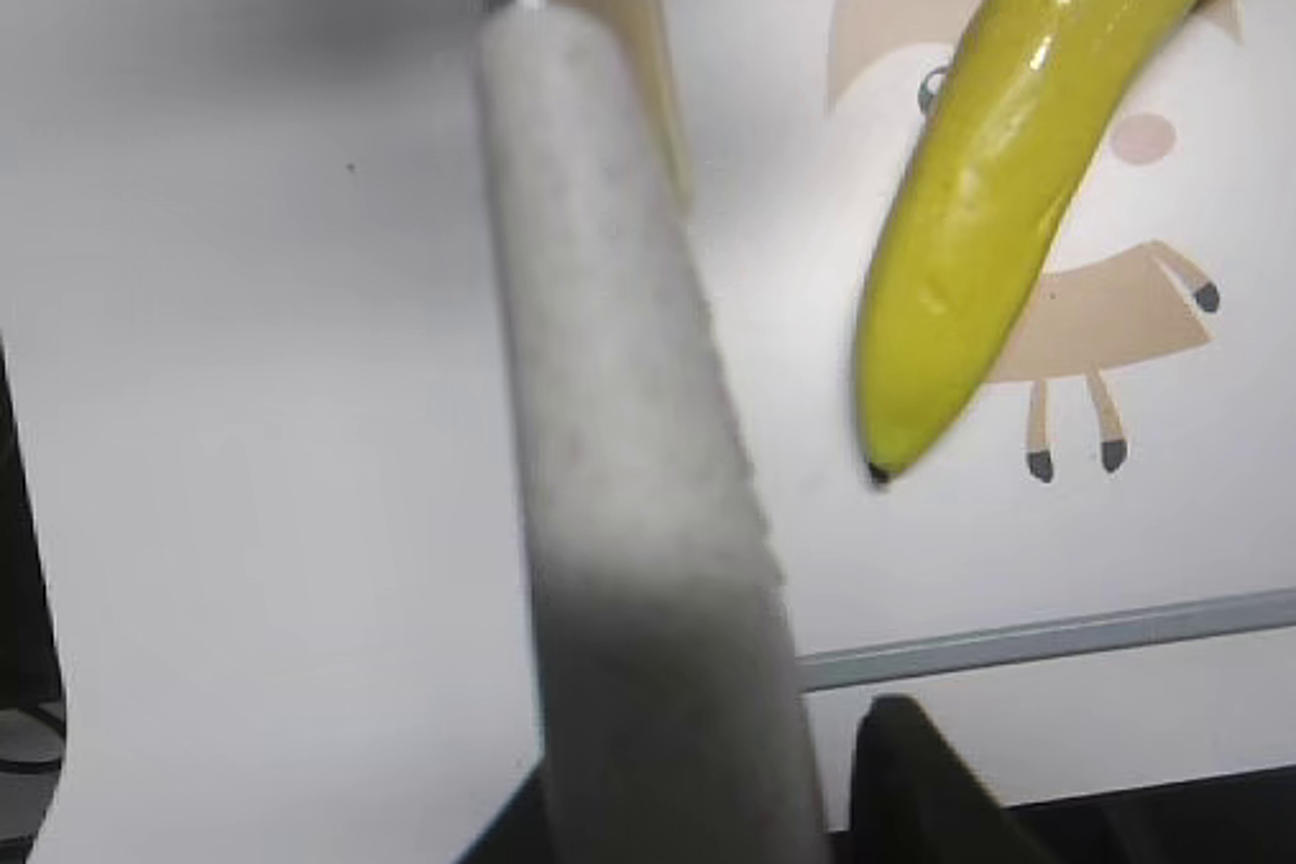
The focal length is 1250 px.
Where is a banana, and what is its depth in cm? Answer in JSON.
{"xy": [1056, 42], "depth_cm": 24.2}
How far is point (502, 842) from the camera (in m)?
0.091
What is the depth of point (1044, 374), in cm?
27.6
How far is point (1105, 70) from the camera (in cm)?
24.6
